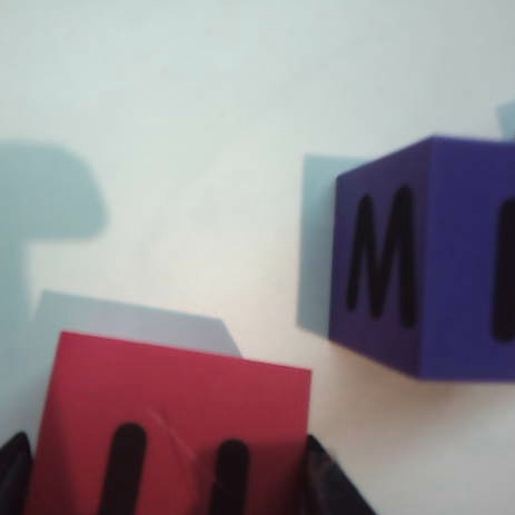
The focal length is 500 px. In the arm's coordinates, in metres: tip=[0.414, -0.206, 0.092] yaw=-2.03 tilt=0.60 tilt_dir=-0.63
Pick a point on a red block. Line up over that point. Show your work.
Red block: at (196, 400)
Going straight down, the gripper lands at: (164, 451)
Error right in the picture ≈ 0.005 m
Error up in the picture ≈ 0.009 m
Picture right, in the arm's axes = (cos(yaw), sin(yaw)) = (cos(-2.03), sin(-2.03)) = (-0.443, -0.896)
Picture up, in the arm's axes = (-sin(yaw), cos(yaw)) = (0.896, -0.443)
Move = error right * picture right + error up * picture up = 0.005 * (-0.443, -0.896) + 0.009 * (0.896, -0.443) = (0.006, -0.008) m
Goal = tip + move = (0.414, -0.206) + (0.006, -0.008) = (0.420, -0.214) m
Distance to move = sqrt(0.006^2 + (-0.008)^2) = 0.010 m
Lined up before moving (within 0.02 m)? 0.010 < 0.02, so yes
